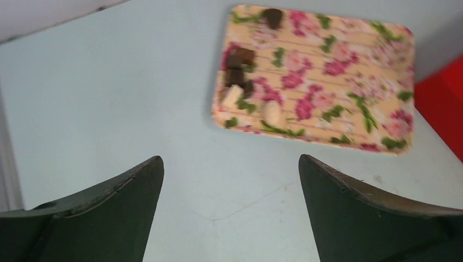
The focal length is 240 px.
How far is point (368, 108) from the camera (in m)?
0.362
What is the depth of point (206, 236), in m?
0.333
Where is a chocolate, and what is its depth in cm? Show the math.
Location: (246, 54)
Edges: (234, 53), (254, 58)
Apparent size = sqrt((254 - 234)**2 + (58 - 53)**2) = 21 px
Real size ~ 3.3 cm
Distance = focal length * real size / apparent size = 240 * 3.3 / 21 = 37.7 cm
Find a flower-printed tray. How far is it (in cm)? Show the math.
Location: (332, 68)
Edges: (221, 64), (412, 91)
Apparent size = sqrt((412 - 221)**2 + (91 - 64)**2) = 193 px
Real size ~ 30.6 cm
Distance = focal length * real size / apparent size = 240 * 30.6 / 193 = 38.1 cm
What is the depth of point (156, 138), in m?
0.363
